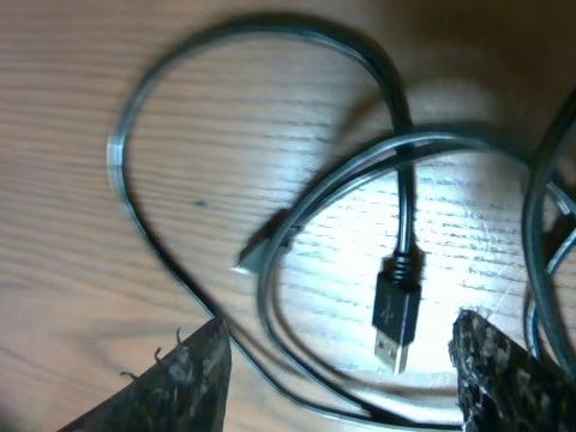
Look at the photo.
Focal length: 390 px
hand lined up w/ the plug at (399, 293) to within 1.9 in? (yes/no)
yes

